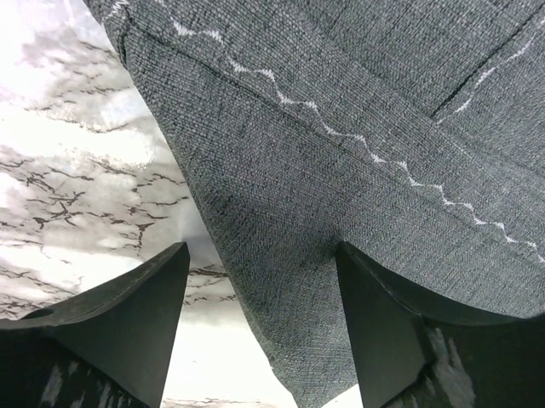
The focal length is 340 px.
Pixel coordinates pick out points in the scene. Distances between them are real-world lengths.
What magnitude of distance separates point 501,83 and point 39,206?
18.7 centimetres

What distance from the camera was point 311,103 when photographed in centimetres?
11.3

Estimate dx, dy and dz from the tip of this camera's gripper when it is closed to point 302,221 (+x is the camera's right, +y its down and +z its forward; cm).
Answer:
(1.7, -1.3, -1.5)

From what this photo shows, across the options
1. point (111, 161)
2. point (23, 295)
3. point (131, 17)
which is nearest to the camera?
point (131, 17)

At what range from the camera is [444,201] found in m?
0.15

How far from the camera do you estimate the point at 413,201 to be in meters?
0.14

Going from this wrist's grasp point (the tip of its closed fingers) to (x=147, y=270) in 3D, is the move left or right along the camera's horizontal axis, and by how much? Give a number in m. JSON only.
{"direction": "left", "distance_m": 0.035}

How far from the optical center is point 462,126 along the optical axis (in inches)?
5.07

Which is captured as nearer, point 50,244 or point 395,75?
point 395,75

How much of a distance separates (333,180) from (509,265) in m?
0.12

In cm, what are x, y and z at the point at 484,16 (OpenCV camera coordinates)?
(6.7, -6.1, 10.7)

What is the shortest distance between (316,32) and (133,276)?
95 mm

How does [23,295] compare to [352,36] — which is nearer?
[352,36]

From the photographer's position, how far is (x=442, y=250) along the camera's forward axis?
165 millimetres

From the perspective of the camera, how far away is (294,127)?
0.12 meters

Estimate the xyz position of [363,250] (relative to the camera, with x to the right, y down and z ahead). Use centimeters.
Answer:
(4.0, 2.0, 15.2)

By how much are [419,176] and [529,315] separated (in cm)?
13.6

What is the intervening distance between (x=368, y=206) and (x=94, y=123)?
4.48 inches

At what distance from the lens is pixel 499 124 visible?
133 mm

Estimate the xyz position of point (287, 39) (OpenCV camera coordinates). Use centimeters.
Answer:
(0.4, -5.1, 10.1)

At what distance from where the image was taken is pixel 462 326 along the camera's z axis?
0.159 ft

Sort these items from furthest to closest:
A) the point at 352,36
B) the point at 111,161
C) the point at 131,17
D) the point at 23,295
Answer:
the point at 23,295
the point at 111,161
the point at 352,36
the point at 131,17

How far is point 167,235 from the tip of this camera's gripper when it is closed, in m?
0.04

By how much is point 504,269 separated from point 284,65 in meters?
0.16

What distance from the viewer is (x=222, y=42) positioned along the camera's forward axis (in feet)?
0.32

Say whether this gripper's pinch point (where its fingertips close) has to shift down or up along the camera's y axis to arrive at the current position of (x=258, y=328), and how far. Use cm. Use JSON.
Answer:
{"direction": "down", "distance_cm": 3.4}

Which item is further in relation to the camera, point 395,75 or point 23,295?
point 23,295
